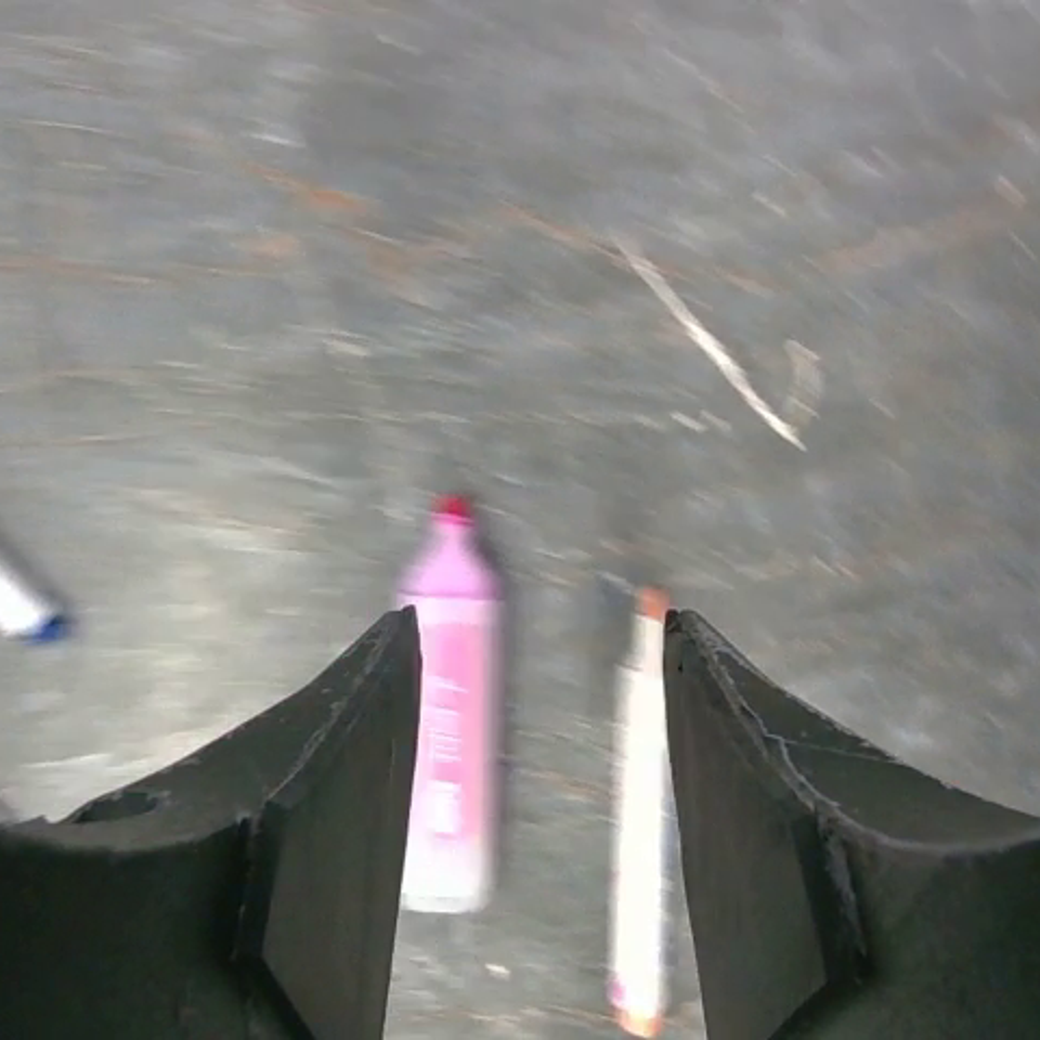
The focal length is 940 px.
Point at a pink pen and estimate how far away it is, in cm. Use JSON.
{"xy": [451, 694], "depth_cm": 22.8}
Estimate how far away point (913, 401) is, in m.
0.242
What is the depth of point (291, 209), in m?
0.239
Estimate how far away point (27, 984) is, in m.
0.042
